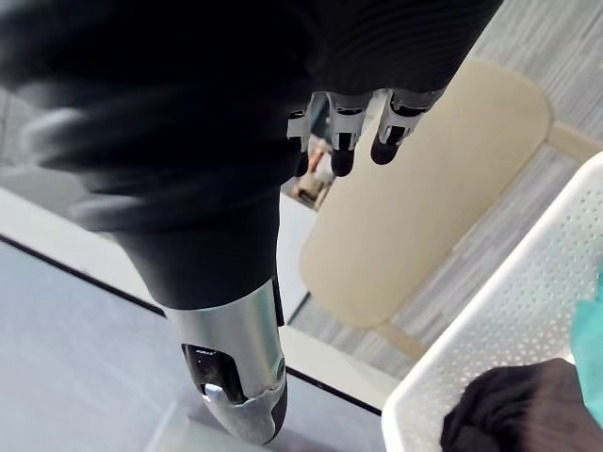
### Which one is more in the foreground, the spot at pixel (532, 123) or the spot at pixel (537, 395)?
Going with the spot at pixel (537, 395).

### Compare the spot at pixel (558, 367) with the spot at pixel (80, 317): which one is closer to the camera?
The spot at pixel (558, 367), by the look of it.

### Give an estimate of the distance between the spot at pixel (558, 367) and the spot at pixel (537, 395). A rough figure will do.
It's about 4 centimeters.

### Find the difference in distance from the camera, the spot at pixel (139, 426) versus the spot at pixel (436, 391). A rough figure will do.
Looks like 19 centimeters.

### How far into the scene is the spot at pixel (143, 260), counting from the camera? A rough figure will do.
6 centimeters from the camera.

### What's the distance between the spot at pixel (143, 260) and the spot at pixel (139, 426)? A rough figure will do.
It comes to 60 centimeters.

